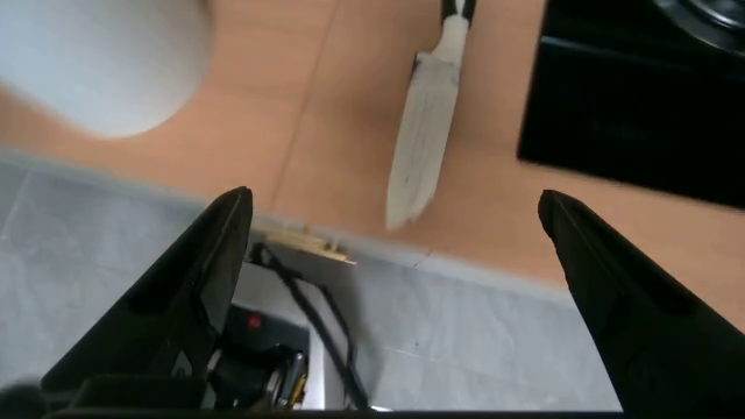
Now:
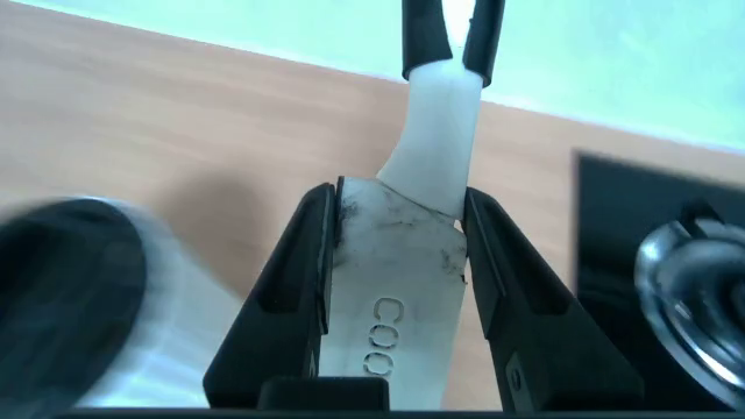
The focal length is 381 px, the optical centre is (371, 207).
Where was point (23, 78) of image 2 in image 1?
out of view
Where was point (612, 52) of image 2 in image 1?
out of view
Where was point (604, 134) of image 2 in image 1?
out of view
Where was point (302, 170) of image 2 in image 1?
out of view
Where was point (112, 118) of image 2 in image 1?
out of view
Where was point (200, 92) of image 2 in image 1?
out of view
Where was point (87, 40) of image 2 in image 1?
out of view
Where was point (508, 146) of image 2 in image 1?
out of view
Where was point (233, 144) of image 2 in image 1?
out of view
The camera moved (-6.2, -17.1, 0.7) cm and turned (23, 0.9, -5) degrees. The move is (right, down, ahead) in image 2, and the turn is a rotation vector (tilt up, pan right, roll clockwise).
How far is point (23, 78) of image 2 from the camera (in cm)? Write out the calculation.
Match in image 1: out of view, so can't triangulate
Depth: about 61.6 cm
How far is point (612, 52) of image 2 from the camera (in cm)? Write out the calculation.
Match in image 1: out of view, so can't triangulate
Depth: about 43.4 cm
